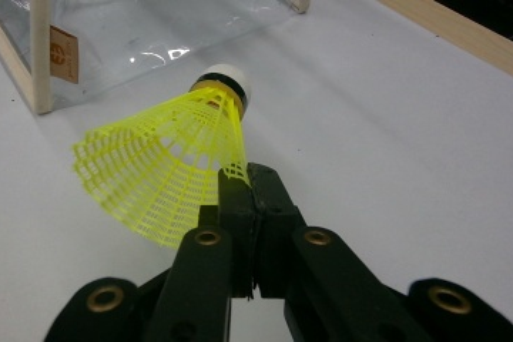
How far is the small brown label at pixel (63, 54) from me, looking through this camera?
The small brown label at pixel (63, 54) sits about 7.4in away.

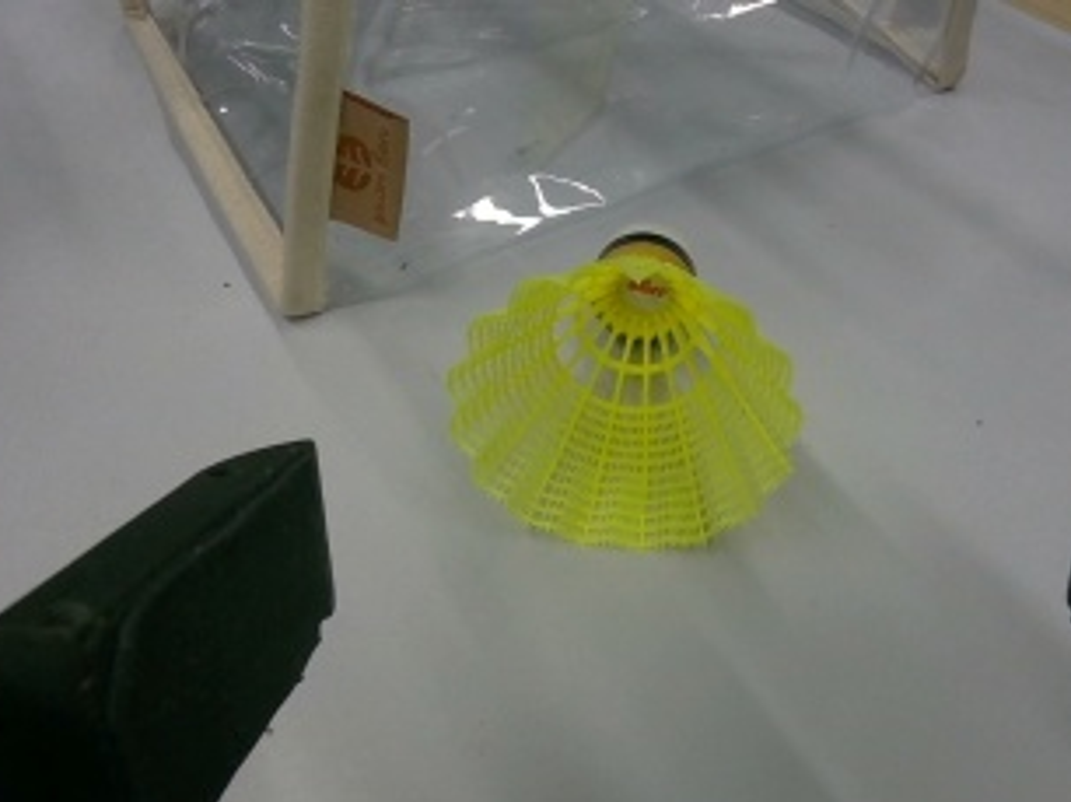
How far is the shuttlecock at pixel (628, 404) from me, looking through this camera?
The shuttlecock at pixel (628, 404) sits about 7.0in away.

